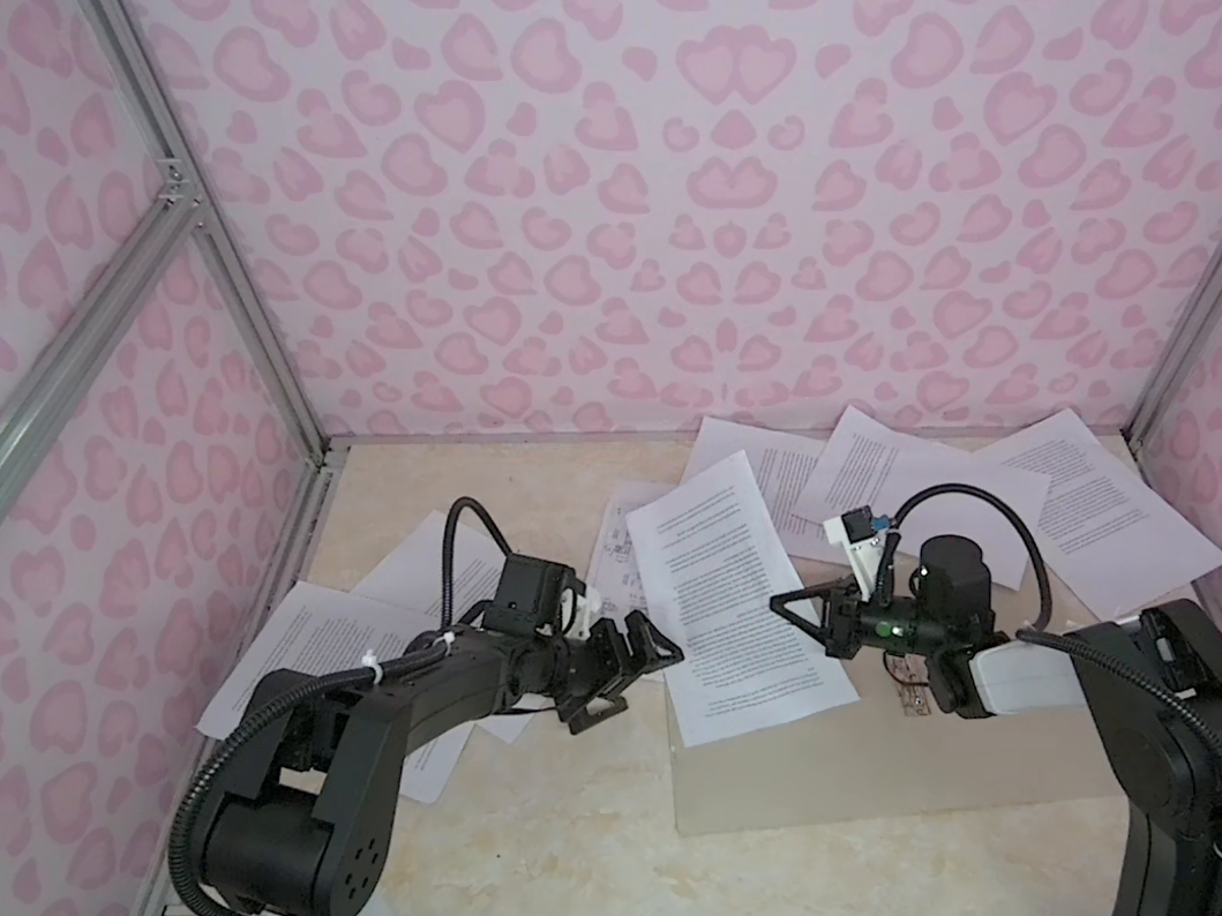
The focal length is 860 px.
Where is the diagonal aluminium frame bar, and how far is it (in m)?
(125, 268), 0.842 m
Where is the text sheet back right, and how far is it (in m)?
(1114, 539), 1.114 m
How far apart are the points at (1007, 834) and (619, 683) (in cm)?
42.5
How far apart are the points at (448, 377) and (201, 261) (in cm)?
31.9
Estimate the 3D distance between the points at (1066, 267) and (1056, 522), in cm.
32.2
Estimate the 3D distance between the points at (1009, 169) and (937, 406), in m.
0.354
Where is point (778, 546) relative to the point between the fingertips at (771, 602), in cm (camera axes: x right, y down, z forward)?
0.5, -6.2, -1.8
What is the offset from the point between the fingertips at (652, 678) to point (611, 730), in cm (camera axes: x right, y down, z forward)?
-4.6, 5.9, 1.2
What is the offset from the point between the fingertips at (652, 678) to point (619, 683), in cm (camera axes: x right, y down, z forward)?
-2.9, -1.4, -9.3
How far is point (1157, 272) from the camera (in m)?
1.076
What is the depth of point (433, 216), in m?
1.008
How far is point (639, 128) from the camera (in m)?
0.938
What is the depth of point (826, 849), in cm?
86.4
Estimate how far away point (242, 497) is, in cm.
110.2
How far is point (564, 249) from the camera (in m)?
1.045
